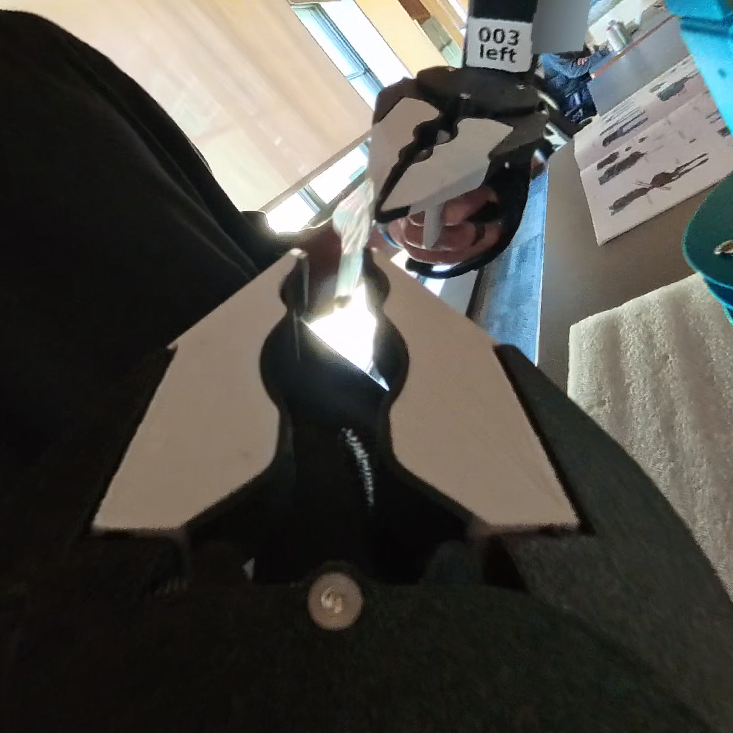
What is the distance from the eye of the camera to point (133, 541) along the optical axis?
0.064 metres

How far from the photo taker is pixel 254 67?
8.394 feet

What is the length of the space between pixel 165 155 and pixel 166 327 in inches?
6.37

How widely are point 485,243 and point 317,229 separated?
5.54 inches

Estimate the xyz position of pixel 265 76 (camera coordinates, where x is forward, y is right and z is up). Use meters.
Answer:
(2.614, -0.624, 1.794)

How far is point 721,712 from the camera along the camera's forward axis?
54mm

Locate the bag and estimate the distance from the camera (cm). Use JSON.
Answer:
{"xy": [347, 256], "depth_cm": 16.8}

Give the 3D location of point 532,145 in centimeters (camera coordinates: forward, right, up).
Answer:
(22.4, 8.2, 11.2)

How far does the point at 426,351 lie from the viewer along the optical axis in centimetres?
9.4

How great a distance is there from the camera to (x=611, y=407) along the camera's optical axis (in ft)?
0.811

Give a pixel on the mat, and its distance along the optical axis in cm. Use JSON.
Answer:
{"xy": [719, 468], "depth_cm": 19.0}

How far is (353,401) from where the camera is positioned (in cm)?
31.7

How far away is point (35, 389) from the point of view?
0.663 feet

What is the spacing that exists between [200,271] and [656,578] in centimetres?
27.1

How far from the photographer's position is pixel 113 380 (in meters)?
0.224

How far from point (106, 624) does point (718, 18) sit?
0.572 ft
